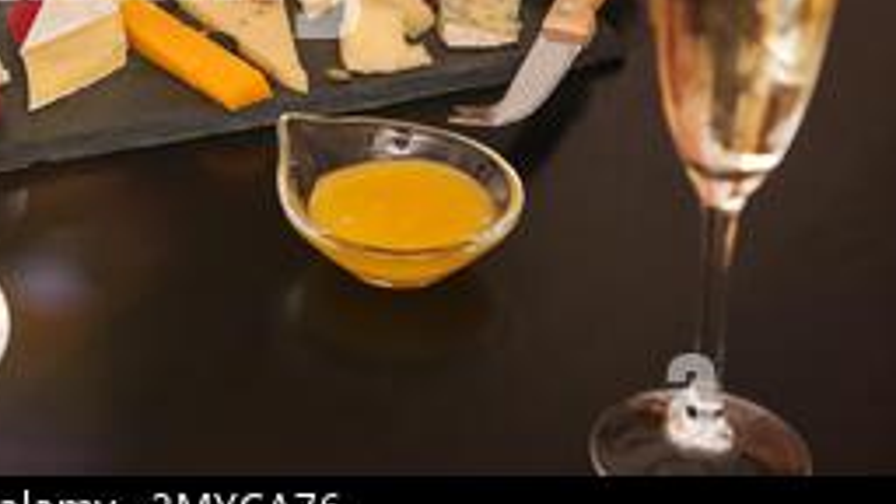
Along the viewing direction, how far away is the cheese knife?
(a) 6.2 ft
(b) 4.4 ft
(c) 8.9 ft
(d) 3.1 ft
b
Looking at this photo, what's the depth of the glass of sparkling wine at [733, 96]?
(a) 13.6 ft
(b) 26.9 ft
(c) 3.5 ft
(d) 6.9 ft
c
Between the glass bowl of honey at [393, 197] and the glass of sparkling wine at [733, 96], what's the distance?
(a) 0.3 ft
(b) 0.6 ft
b
Measure the spot at pixel [505, 19] to the spot at pixel [138, 120], straight line.
(a) 0.3 ft
(b) 0.5 ft
(c) 0.7 ft
(d) 0.2 ft
b
Could you estimate how far the spot at pixel [138, 120] is from the camera?
(a) 4.2 ft
(b) 7.1 ft
a
What is the depth value of the glass bowl of honey at [393, 197]?
(a) 7.4 ft
(b) 13.5 ft
(c) 4.0 ft
c
